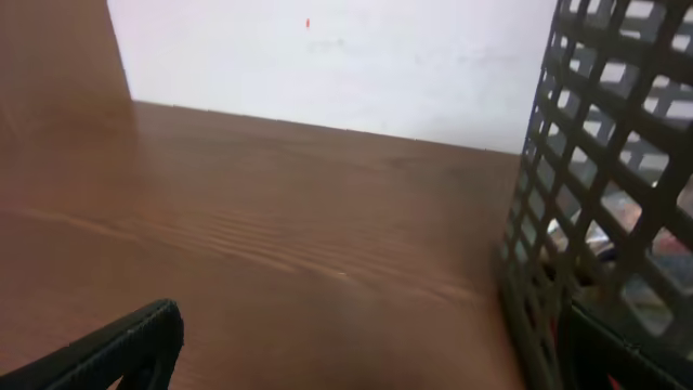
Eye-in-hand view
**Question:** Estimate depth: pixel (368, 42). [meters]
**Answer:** 0.546 m

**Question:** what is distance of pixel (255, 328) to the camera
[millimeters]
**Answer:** 277 mm

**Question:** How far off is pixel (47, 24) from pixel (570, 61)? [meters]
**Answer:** 0.663 m

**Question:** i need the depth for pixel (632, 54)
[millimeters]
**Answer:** 146 mm

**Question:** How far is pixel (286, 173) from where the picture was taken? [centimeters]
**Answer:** 48.4 cm

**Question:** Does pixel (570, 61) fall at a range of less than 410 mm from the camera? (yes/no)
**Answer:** yes

